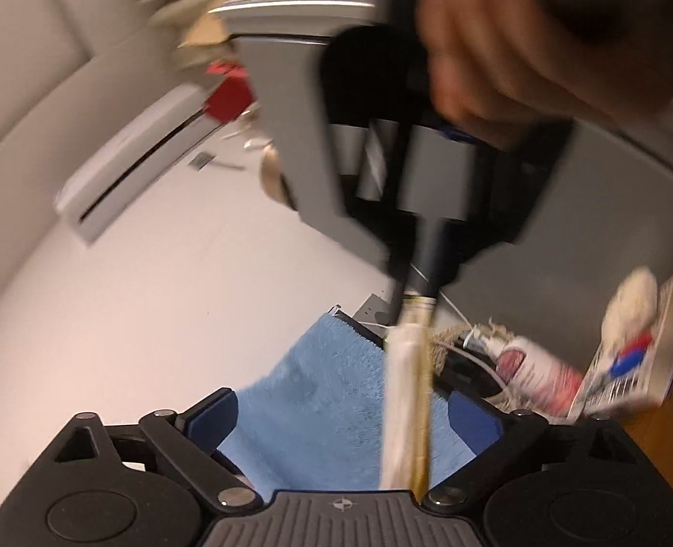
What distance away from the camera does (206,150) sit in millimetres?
1292

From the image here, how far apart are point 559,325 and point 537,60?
50.7cm

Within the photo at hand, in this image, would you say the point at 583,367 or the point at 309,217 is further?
the point at 309,217

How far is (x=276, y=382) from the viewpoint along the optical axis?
0.593 metres

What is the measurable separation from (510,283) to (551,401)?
184 mm

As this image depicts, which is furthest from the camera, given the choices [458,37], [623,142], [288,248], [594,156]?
[288,248]

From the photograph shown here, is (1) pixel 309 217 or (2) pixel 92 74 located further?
(2) pixel 92 74

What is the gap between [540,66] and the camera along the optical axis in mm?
68

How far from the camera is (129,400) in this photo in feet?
2.581

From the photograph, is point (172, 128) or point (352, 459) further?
point (172, 128)

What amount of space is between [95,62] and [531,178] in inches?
71.84

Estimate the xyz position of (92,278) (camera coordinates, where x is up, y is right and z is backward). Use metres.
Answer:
(0.005, -0.870, -1.063)

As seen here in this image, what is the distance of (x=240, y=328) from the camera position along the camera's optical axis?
841 mm

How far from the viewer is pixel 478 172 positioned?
156 millimetres

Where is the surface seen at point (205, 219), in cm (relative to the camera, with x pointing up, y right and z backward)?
(17.6, -41.1, -106.8)

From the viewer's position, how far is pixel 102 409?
785mm

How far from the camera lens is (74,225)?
1.092 m

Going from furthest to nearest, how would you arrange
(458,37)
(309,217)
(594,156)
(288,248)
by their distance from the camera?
(288,248)
(309,217)
(594,156)
(458,37)

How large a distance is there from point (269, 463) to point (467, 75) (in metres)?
0.562

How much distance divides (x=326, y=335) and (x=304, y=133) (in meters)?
0.359

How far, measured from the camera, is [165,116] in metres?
1.213

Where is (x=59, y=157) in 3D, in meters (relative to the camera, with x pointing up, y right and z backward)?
(0.566, -1.258, -1.210)

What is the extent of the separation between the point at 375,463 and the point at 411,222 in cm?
46.1
